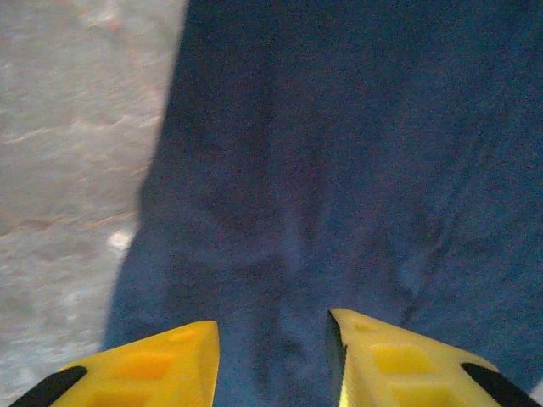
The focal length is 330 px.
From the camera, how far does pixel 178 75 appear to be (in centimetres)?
11.9

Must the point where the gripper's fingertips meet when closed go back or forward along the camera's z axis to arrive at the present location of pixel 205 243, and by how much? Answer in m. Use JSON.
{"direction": "forward", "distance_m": 0.047}

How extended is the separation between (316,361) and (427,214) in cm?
9.2

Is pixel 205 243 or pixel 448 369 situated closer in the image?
pixel 448 369

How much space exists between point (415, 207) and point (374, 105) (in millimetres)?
50

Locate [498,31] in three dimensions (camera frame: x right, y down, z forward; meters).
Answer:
(0.090, -0.067, 0.128)

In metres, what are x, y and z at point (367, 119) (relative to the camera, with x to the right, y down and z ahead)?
(0.040, -0.034, 0.133)

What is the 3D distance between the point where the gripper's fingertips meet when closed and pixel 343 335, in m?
0.025

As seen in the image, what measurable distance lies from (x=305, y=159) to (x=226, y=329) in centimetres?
8.7

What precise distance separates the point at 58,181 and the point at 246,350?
0.366ft

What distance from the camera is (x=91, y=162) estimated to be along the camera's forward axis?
0.124 meters

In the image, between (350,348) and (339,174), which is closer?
(350,348)

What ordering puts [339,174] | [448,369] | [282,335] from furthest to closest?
[282,335]
[339,174]
[448,369]

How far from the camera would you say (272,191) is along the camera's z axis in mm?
137

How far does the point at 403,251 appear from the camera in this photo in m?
0.155

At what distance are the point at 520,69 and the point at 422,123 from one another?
44 millimetres

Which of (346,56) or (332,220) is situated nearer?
(346,56)

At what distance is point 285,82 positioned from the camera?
12.4 centimetres

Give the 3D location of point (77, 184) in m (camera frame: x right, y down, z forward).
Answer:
(-0.072, -0.008, 0.126)

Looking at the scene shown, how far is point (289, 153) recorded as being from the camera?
5.23 inches

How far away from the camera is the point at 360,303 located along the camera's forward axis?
0.162 m

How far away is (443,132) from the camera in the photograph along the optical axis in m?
0.138

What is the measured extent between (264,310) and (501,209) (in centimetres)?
12.1

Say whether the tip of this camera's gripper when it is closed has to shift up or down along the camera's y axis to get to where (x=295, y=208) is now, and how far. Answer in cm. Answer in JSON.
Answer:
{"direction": "up", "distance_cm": 3.3}

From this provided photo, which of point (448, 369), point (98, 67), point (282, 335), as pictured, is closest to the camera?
point (448, 369)

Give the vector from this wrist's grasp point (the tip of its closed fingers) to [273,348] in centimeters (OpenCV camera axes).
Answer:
(0.2, 3.6, 7.0)

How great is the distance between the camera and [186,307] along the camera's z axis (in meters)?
0.150
